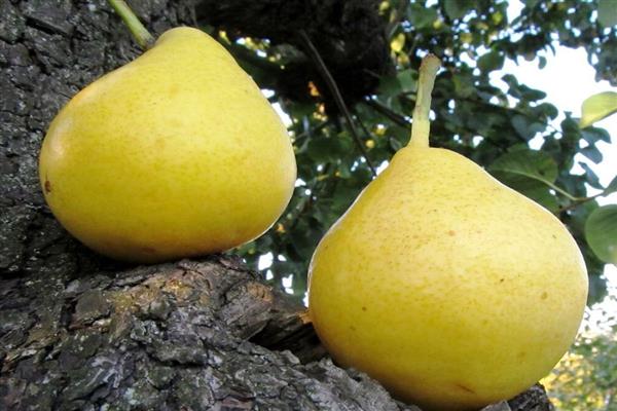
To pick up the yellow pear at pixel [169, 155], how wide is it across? That'd be about 0.081 m.
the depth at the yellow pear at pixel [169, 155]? 0.330 m from the camera.
